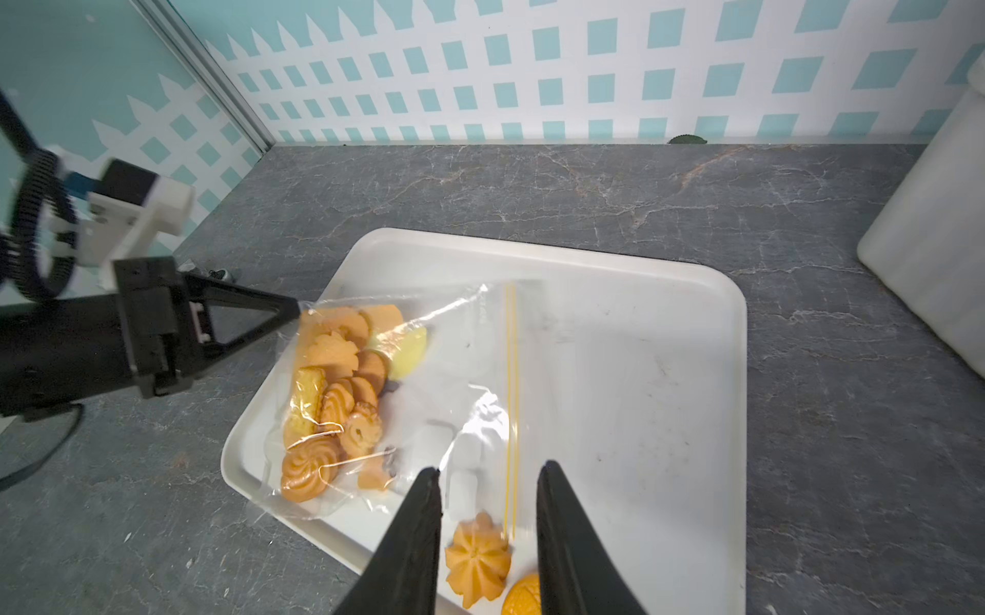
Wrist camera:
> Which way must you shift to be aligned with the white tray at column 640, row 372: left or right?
Right
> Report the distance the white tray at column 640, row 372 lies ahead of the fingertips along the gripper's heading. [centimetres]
Roughly 14.6 centimetres
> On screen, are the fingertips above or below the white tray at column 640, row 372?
Below
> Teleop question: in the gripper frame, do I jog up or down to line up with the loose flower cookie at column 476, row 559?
Down
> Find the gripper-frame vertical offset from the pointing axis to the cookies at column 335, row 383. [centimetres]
Down 9.4 centimetres
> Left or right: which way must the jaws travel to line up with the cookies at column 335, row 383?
Left
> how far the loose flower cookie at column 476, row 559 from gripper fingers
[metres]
Roughly 0.154 metres
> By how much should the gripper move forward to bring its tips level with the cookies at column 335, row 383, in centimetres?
Roughly 15.7 centimetres
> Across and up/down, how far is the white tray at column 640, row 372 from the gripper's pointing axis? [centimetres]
Right 11.5 centimetres, down 7.4 centimetres
